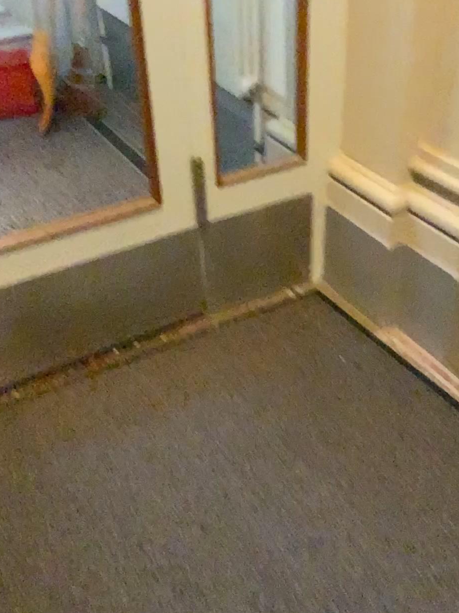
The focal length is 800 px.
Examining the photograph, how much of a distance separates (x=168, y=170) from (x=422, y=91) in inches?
26.7

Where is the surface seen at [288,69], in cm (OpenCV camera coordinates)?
(20, -80, 270)

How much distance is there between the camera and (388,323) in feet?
7.57

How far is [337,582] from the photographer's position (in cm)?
161

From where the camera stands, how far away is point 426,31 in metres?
1.93

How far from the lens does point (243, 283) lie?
2.44 metres

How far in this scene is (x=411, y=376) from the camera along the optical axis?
7.02 ft

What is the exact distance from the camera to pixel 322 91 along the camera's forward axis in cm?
221

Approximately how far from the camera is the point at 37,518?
179 cm

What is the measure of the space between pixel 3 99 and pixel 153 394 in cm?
215

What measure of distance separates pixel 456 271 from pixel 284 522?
794 millimetres

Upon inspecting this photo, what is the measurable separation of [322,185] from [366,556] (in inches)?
43.3

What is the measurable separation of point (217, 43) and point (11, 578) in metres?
1.85

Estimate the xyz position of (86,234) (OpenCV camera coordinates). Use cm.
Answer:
(-37, -19, 209)

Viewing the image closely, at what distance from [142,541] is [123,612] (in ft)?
0.57

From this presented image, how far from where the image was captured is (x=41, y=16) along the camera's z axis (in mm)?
3987

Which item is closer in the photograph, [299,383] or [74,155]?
[299,383]

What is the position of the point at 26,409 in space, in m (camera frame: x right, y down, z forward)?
(-0.54, 0.27, 2.11)

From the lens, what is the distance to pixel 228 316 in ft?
7.74
